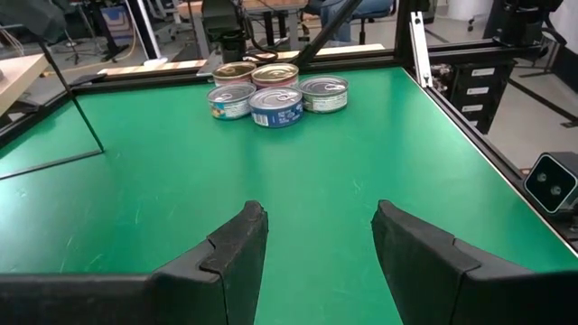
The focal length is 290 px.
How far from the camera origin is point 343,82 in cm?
48.5

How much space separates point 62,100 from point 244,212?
28.45 inches

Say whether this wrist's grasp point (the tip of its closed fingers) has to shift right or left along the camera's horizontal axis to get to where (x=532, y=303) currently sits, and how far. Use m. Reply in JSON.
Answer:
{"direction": "right", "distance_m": 0.025}

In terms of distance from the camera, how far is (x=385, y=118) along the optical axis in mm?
450

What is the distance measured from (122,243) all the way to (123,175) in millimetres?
128

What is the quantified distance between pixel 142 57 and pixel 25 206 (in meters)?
3.638

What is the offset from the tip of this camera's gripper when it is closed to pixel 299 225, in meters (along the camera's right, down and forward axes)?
(-0.002, 0.041, 0.185)

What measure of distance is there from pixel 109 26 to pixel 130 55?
2.140 ft

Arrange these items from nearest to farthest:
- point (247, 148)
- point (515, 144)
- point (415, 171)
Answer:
1. point (415, 171)
2. point (247, 148)
3. point (515, 144)

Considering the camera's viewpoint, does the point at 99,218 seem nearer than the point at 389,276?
No

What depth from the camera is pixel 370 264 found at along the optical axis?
0.827 ft

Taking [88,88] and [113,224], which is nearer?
[113,224]

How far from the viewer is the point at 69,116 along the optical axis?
56.3cm

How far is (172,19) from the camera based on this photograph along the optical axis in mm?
4400

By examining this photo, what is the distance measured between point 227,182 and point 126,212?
117 mm

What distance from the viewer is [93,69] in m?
3.221

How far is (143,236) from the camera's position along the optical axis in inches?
11.84

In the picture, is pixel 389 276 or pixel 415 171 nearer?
pixel 389 276

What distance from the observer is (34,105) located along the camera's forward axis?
562mm

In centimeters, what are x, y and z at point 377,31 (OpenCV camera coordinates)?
(94.7, -147.5, 319.7)

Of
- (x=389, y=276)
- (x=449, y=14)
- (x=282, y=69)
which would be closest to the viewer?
(x=389, y=276)

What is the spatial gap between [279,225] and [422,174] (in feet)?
0.581

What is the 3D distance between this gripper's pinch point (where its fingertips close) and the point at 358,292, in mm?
155

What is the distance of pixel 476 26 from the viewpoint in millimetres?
3600

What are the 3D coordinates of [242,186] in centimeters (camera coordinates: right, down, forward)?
(-5.9, 2.5, 35.1)

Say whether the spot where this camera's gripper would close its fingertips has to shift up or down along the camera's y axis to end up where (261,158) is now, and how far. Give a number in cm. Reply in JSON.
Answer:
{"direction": "up", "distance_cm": 2.8}

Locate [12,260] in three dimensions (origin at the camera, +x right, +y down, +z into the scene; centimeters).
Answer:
(-28.0, 9.5, 29.0)
